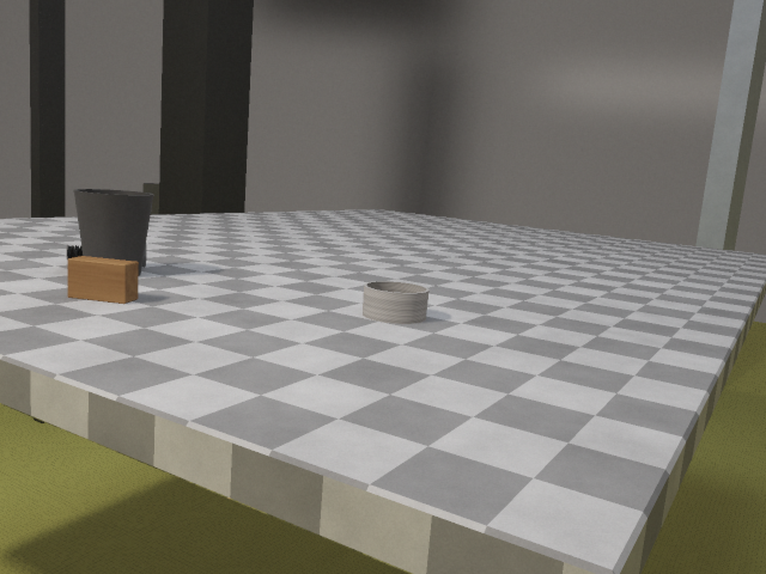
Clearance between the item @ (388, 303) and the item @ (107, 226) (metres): 0.23 metres
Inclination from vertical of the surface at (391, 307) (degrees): 1 degree
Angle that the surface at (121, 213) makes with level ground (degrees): 82 degrees
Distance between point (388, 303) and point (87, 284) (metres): 0.24 metres
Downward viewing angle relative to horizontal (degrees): 10 degrees
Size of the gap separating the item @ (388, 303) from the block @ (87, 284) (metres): 0.18 metres
